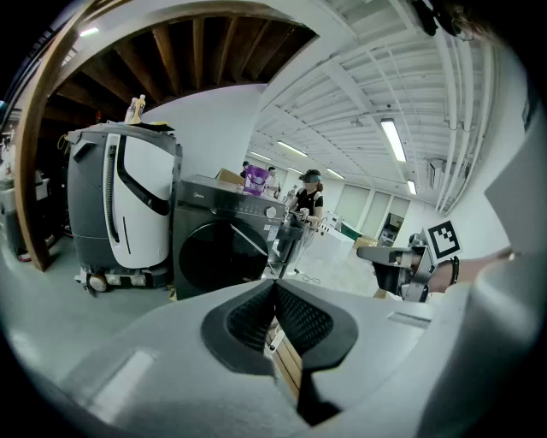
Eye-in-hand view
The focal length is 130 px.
### Estimate how far from the lens the point at (x=289, y=326) is. In centimeters, please.
8 centimetres, roughly.

### If you measured from the camera, would the point at (x=293, y=142) or the dark grey front-loading washing machine be closer?
The dark grey front-loading washing machine is closest.

### Between the point at (x=337, y=191) and the point at (x=189, y=223), how far is it in centimeters?
Looks like 684 centimetres.

